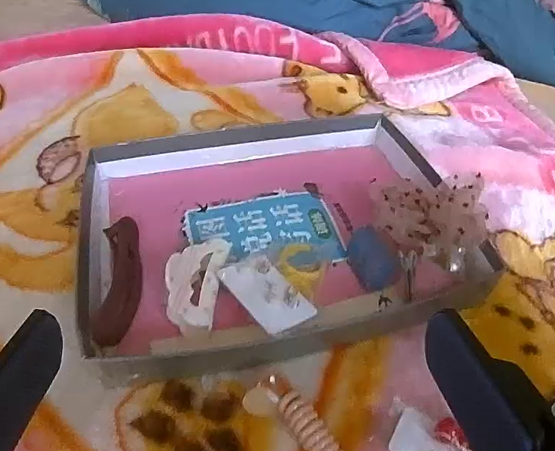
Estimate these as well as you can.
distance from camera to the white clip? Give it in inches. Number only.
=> 12.1
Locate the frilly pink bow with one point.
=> (428, 210)
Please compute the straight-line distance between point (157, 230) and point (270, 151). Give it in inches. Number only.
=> 5.8
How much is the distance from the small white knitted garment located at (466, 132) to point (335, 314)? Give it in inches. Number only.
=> not in view
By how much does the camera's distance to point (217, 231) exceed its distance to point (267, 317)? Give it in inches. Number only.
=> 3.6
